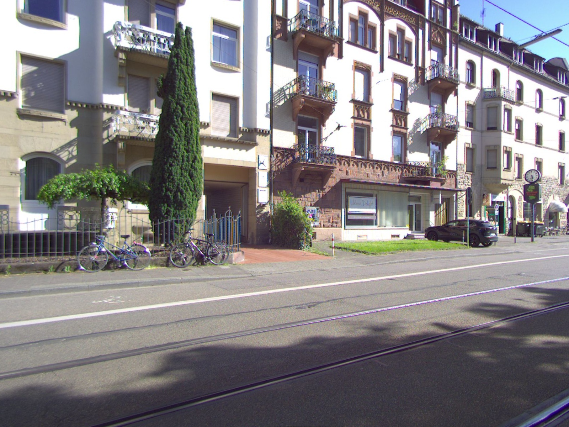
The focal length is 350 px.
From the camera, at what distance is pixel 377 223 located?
2278cm

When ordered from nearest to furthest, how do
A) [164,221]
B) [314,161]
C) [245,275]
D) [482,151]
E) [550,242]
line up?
1. [245,275]
2. [164,221]
3. [314,161]
4. [550,242]
5. [482,151]

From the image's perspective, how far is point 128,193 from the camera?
450 inches

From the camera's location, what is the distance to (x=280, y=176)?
1934 cm

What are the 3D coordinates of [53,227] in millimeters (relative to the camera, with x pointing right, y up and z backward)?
(-7523, -436, -11868)

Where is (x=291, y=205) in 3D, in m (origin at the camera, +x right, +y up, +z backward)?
(0.36, 0.40, -17.21)

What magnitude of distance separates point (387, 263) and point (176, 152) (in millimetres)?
7918

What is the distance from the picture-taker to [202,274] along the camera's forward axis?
923 centimetres

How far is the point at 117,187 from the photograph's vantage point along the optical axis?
1091cm

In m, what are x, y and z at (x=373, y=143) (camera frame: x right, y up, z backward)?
(5.85, 4.39, -22.76)

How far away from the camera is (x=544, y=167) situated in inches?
1362

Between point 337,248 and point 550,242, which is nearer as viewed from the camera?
point 337,248

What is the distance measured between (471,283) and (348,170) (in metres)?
14.4

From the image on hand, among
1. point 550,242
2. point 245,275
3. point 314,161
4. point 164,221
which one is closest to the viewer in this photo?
point 245,275

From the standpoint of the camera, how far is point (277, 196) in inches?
756

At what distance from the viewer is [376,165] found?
22.9 meters

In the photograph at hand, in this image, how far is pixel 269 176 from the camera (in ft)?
62.0

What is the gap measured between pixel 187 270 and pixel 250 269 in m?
1.77

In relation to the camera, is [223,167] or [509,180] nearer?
[223,167]

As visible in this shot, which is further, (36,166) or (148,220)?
(36,166)

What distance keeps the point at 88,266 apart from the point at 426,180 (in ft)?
70.6

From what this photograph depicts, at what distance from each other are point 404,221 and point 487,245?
20.0 ft

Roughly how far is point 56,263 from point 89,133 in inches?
298
